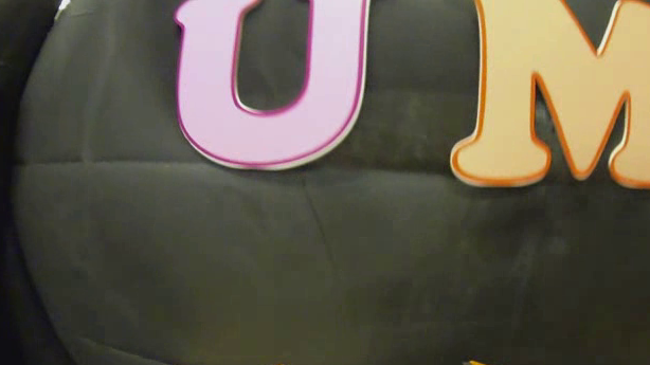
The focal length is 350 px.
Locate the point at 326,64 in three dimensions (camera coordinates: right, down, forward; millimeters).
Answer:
(-2, -151, 355)

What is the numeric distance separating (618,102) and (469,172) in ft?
0.674

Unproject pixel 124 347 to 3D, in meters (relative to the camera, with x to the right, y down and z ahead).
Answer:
(-0.371, 0.309, 0.447)

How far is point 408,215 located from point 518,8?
295 mm

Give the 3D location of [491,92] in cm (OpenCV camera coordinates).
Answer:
(16.5, -10.9, 30.1)

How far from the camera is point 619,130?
25.9 centimetres

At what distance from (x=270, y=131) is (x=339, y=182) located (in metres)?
0.106

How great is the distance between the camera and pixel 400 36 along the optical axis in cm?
32.8

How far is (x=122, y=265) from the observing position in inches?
17.24

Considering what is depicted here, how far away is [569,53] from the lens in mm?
266

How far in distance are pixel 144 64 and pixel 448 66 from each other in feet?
1.421

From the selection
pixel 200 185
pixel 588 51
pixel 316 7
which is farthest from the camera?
pixel 200 185

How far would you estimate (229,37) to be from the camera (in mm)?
396

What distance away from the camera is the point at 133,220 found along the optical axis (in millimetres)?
433

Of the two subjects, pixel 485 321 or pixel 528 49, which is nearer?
pixel 528 49

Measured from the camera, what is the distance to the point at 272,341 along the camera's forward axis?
39.1 cm

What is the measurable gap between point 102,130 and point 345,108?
39.6cm

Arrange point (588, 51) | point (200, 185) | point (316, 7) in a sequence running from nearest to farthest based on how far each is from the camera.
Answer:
point (588, 51) → point (316, 7) → point (200, 185)

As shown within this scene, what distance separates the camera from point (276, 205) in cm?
38.4

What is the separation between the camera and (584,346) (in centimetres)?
28.1

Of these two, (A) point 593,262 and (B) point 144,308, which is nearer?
(A) point 593,262

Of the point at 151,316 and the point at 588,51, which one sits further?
the point at 151,316

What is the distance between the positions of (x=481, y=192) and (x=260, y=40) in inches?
13.04
